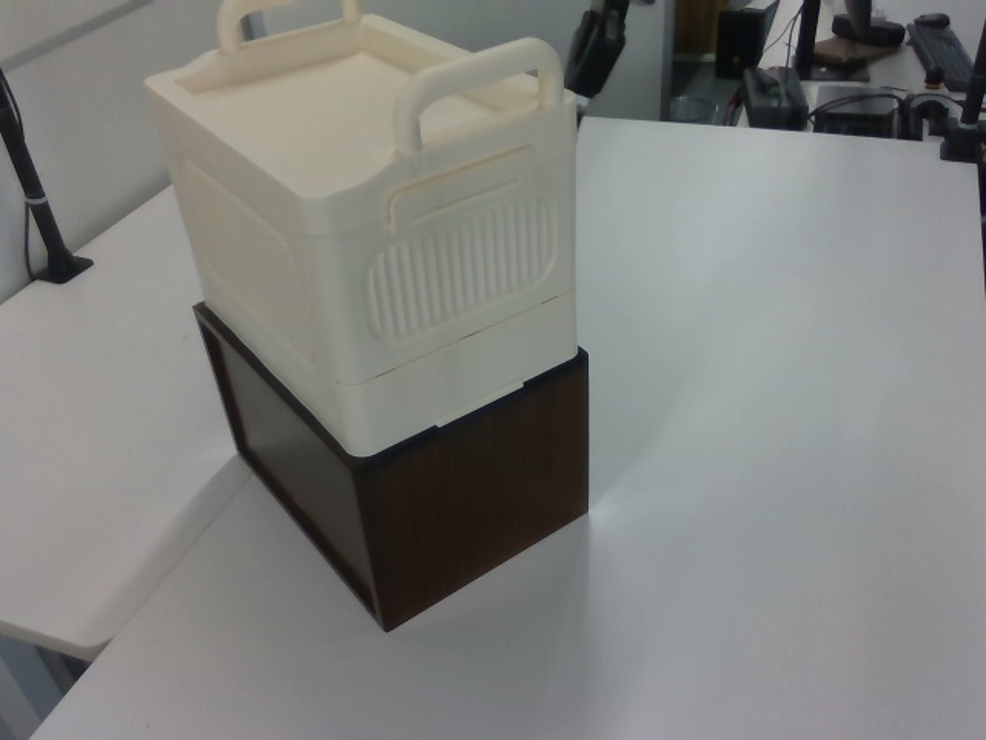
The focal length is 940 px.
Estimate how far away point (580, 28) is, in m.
0.848
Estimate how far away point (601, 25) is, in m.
0.807
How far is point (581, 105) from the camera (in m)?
0.851
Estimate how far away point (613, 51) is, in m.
0.796
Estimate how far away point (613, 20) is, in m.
0.802
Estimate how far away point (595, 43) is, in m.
0.792
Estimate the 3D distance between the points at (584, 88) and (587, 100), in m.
0.023
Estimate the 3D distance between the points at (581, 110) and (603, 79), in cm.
4.0
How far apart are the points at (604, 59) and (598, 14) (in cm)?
4.3
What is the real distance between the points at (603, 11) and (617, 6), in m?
0.013
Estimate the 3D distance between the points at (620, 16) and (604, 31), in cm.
3.0
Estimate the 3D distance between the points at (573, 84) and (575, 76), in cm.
0.7
